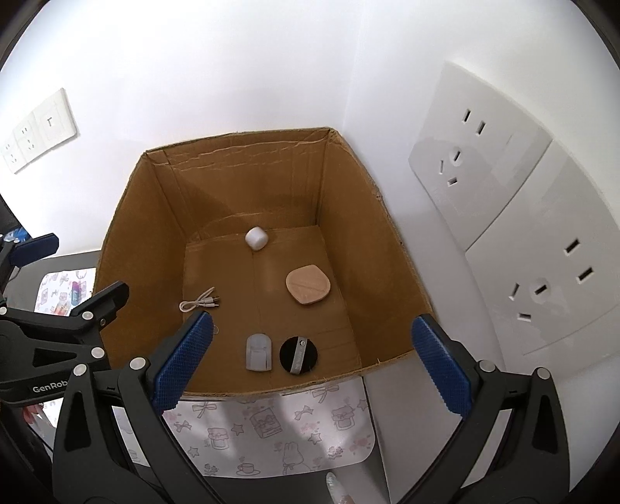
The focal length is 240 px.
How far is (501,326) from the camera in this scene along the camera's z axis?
91mm

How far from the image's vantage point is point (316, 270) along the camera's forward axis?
36.3 cm

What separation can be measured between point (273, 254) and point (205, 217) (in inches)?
5.13

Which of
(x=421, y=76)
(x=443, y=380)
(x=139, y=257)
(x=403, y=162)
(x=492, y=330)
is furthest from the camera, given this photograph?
(x=139, y=257)

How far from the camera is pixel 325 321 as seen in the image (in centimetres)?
33.5

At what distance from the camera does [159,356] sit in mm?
67

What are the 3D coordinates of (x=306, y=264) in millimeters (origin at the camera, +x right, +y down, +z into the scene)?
(-9, 27, 390)

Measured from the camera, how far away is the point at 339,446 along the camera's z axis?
257 millimetres

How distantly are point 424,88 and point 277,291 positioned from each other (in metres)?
0.33

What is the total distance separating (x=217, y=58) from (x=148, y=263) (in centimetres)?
25.3

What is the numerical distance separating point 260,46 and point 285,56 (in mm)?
32

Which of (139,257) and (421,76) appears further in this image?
(139,257)

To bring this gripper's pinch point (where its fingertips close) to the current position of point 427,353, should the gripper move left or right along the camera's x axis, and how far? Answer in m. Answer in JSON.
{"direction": "right", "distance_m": 0.049}

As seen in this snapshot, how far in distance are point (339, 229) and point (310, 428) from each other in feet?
0.97

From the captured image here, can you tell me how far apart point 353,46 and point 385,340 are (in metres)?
0.34

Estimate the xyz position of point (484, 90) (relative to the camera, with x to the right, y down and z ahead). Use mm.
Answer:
(87, -79, 77)

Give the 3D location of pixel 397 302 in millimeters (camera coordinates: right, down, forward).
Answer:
(76, 49, 199)

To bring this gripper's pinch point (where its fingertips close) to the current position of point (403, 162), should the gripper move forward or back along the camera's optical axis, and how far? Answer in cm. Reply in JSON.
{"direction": "forward", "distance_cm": 4.8}

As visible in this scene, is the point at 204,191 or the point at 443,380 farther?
the point at 204,191

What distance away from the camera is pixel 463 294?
0.12 m

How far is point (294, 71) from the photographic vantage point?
0.23 meters

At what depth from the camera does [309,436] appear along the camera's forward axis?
0.27 m

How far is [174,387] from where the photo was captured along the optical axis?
0.213ft

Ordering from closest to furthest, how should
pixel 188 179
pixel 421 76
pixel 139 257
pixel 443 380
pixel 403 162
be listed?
pixel 443 380, pixel 421 76, pixel 403 162, pixel 139 257, pixel 188 179

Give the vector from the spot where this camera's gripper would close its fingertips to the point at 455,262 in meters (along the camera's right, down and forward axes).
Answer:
(0.089, -0.027, 0.002)

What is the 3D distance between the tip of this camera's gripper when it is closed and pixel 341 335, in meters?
0.22
